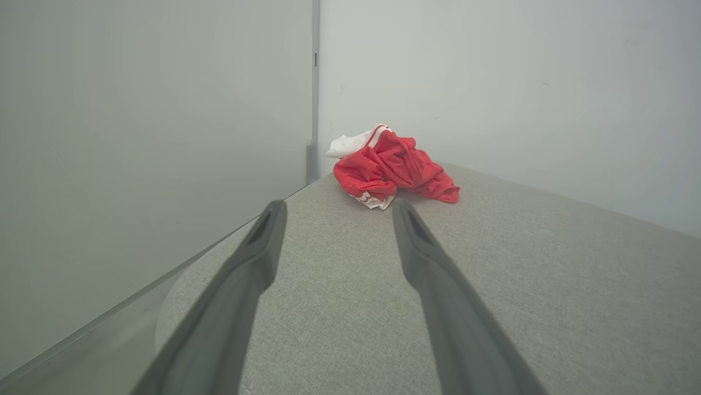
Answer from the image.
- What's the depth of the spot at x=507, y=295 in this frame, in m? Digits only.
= 0.254
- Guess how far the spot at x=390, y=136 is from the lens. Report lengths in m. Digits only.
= 0.357
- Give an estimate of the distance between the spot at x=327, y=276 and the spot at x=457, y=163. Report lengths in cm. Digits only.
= 55.7
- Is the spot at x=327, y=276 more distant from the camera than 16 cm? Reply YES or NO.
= YES.
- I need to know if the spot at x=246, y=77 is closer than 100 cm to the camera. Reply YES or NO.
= YES.
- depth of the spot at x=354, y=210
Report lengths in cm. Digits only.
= 38.0
